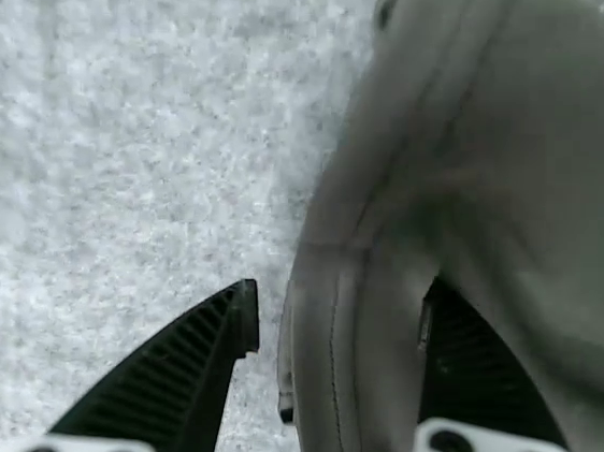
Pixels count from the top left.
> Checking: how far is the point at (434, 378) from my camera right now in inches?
3.6 inches, roughly.
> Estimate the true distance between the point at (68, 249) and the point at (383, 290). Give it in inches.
They're about 3.4 inches apart.
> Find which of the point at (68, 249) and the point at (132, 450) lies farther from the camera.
The point at (68, 249) is farther.
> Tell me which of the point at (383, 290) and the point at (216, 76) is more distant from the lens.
The point at (383, 290) sits farther back.
